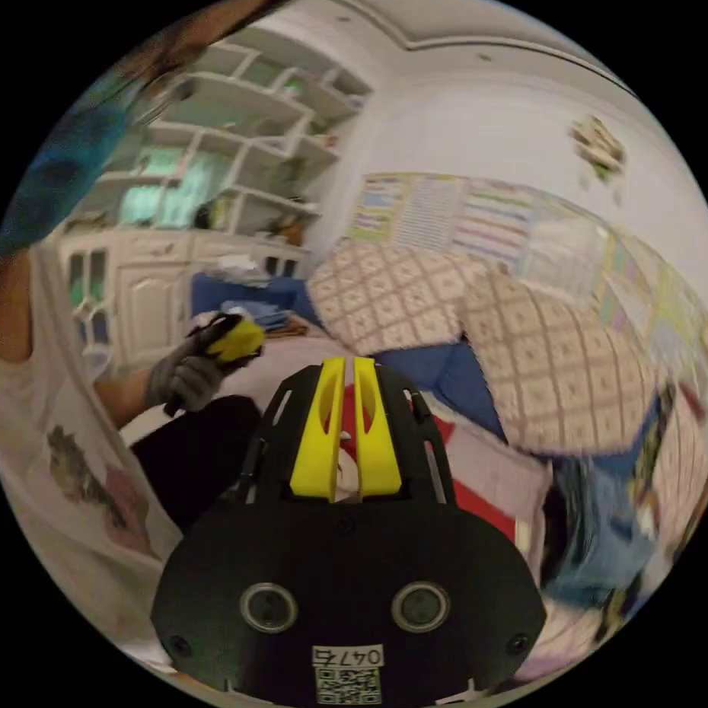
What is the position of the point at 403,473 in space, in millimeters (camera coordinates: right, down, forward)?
(16, 39, 61)

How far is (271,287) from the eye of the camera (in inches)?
56.55

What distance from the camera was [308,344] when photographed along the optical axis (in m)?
1.117

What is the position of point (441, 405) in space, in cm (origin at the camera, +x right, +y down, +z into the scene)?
(40.8, 23.8, 92.8)

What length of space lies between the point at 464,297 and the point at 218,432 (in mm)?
1123

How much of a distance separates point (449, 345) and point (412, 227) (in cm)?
109.5

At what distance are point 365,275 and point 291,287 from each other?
2.067ft

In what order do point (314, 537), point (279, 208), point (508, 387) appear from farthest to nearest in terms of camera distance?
point (279, 208) → point (508, 387) → point (314, 537)

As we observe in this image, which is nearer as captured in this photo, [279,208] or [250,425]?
[250,425]

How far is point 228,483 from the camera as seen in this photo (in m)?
0.407

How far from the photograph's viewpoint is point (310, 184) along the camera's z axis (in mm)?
1921

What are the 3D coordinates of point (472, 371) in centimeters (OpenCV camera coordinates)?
(51.9, 7.2, 84.6)

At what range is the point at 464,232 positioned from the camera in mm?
1241

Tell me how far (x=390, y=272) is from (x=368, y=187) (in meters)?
1.268

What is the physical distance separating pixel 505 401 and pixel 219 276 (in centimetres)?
165.4

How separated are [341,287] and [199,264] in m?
1.143

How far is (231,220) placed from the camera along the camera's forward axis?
1.377 m

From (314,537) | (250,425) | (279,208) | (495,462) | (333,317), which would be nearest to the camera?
(314,537)

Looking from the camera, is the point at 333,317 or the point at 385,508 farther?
the point at 333,317

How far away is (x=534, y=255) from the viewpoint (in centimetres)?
95.5

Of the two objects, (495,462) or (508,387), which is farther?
(508,387)

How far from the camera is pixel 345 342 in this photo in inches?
48.37

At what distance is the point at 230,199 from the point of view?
138.5 cm
